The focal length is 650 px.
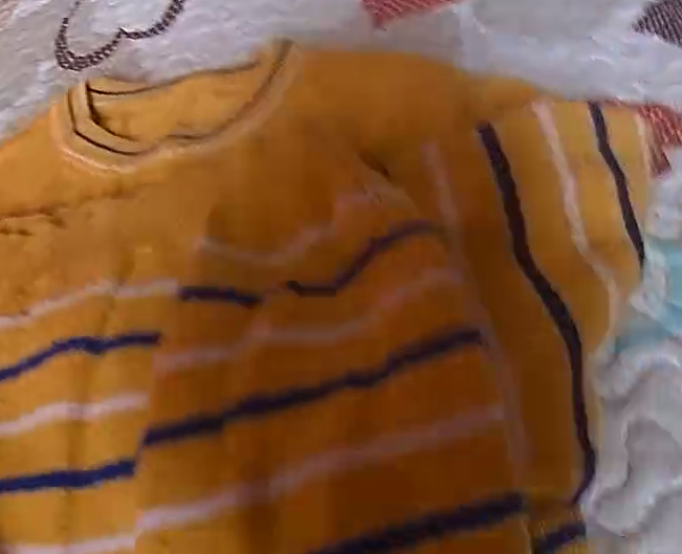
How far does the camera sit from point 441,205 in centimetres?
21.3

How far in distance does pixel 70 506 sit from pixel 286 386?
7.2 centimetres

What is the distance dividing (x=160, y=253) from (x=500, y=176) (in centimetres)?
11.7

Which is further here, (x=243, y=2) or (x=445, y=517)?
(x=243, y=2)

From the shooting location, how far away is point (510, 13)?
0.338 m

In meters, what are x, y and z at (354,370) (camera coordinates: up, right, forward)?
(-0.025, 0.004, 0.174)

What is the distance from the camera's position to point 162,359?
18.3cm

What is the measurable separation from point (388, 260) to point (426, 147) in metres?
0.061

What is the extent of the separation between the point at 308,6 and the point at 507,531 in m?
0.334

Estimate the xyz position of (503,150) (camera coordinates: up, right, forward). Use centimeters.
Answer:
(4.6, 5.5, 21.9)

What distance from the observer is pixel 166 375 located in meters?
0.179

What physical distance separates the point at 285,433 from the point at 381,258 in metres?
0.061

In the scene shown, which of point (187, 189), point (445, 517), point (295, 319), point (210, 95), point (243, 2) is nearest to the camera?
point (445, 517)

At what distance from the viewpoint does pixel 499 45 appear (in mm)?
322

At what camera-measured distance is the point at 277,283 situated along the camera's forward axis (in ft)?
0.653

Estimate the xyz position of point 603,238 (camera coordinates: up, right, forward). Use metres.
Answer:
(0.015, 0.085, 0.200)

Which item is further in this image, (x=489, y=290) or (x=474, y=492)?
(x=489, y=290)

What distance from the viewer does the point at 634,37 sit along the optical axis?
12.30 inches

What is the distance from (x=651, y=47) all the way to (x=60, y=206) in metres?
0.312

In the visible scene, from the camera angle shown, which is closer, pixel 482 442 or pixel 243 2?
pixel 482 442

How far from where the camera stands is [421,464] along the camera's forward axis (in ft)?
0.513

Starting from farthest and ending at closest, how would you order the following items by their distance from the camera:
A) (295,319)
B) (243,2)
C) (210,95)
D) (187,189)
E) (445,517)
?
(243,2), (210,95), (187,189), (295,319), (445,517)

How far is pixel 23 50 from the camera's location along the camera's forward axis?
42.9 cm
